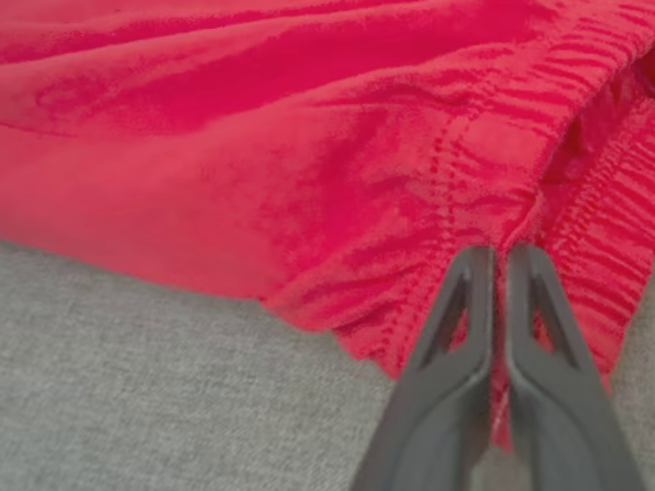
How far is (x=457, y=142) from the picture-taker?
0.114 metres

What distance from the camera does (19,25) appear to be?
8.45 inches

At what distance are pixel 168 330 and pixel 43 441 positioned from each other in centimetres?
3.2

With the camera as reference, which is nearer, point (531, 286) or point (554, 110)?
point (531, 286)

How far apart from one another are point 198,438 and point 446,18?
4.03 inches

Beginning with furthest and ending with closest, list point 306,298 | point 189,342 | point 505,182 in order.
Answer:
point 189,342 > point 306,298 > point 505,182

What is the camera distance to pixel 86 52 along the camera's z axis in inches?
7.29

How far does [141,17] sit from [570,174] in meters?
0.131

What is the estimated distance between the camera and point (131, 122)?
0.180m

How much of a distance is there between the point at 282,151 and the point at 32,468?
3.26 inches

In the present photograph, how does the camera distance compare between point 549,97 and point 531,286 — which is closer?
point 531,286

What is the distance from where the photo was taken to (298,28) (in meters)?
0.161

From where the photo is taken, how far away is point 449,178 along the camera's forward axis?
0.374 ft

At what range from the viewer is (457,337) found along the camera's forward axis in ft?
0.286

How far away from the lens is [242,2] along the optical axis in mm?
206

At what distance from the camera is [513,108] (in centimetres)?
11.1

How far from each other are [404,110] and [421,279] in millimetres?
32

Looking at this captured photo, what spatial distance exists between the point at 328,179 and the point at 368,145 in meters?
0.011

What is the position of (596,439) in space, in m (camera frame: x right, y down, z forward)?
(0.026, 0.020, 0.064)

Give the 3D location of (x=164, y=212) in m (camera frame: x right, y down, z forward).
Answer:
(-0.034, -0.007, 0.159)

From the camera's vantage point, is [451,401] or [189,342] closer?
[451,401]

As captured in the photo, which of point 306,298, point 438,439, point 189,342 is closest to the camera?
point 438,439

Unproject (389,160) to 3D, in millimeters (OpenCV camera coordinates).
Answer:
(11, -16, 125)
